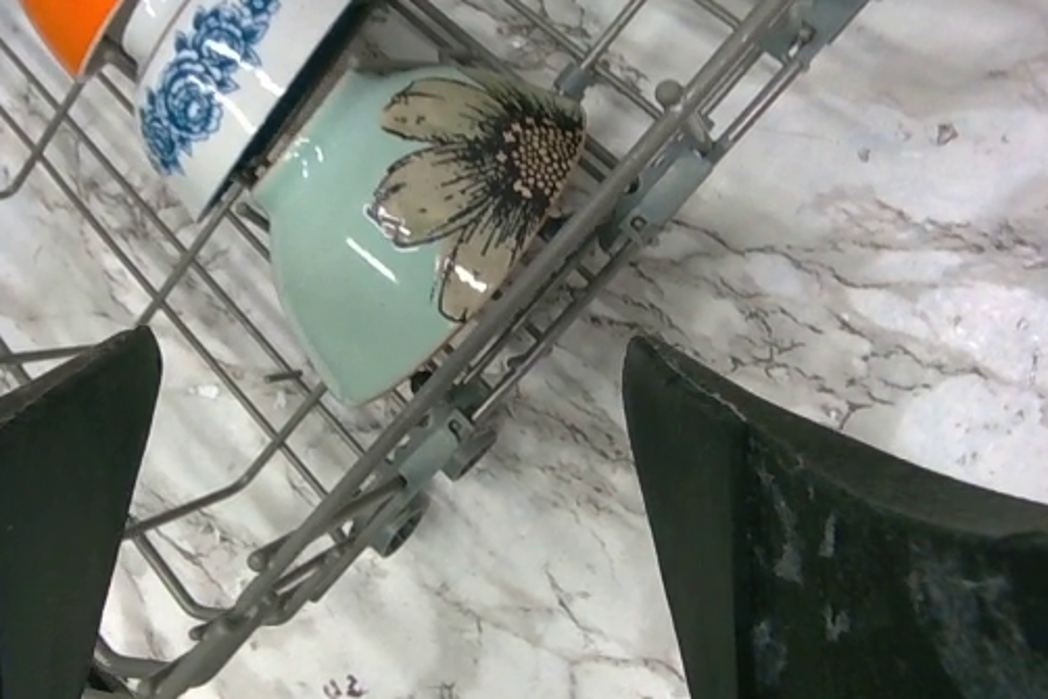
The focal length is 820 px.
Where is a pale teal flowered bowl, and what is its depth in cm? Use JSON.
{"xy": [418, 180], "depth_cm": 21.4}
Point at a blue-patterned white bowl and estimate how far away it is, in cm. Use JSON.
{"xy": [266, 17], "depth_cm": 24.4}
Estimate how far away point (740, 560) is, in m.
0.09
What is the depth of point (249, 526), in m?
0.39
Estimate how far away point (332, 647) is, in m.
0.37
